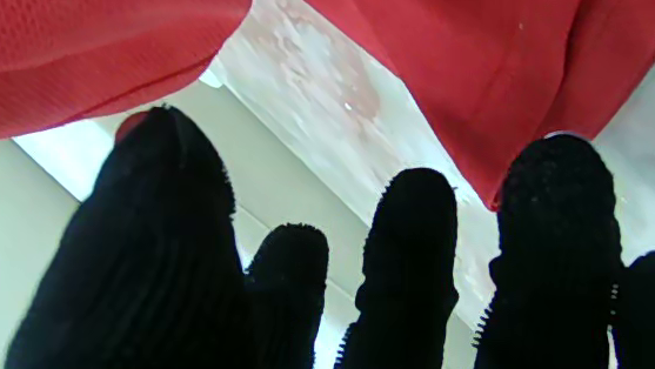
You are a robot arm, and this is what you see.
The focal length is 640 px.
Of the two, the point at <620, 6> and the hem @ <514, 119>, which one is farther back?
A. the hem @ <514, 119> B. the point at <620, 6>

A

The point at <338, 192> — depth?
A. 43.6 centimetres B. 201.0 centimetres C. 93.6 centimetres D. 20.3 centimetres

A

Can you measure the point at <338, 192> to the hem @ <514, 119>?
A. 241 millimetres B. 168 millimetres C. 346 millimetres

A

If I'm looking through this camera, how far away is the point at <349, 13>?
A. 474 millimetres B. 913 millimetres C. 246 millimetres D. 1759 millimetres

C

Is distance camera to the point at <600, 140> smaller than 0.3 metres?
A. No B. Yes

B

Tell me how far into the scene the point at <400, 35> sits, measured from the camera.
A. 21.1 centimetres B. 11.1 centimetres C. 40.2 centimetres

A

